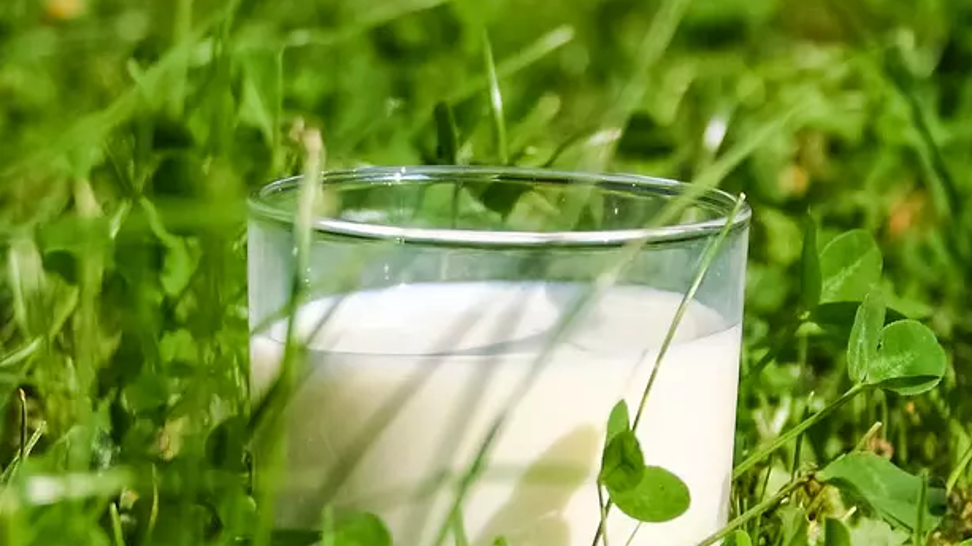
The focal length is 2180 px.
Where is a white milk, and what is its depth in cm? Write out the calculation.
Pixel: (546, 440)
Edges: (256, 392), (731, 430)
Size in the image = sqrt((731 - 256)^2 + (430 - 392)^2) = 477 px
Physical size ≈ 7.4 cm
Depth = focal length * physical size / size in the image = 2180 * 7.4 / 477 = 33.8 cm
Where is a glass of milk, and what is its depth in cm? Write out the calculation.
Pixel: (497, 357)
Edges: (254, 343), (734, 376)
Size in the image = sqrt((734 - 254)^2 + (376 - 343)^2) = 481 px
Physical size ≈ 7.6 cm
Depth = focal length * physical size / size in the image = 2180 * 7.6 / 481 = 34.4 cm
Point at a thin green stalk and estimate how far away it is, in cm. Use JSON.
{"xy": [711, 542], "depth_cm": 32.6}
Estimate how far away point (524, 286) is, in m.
0.374
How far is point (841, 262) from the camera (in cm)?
38.7
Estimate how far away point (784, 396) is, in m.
0.446
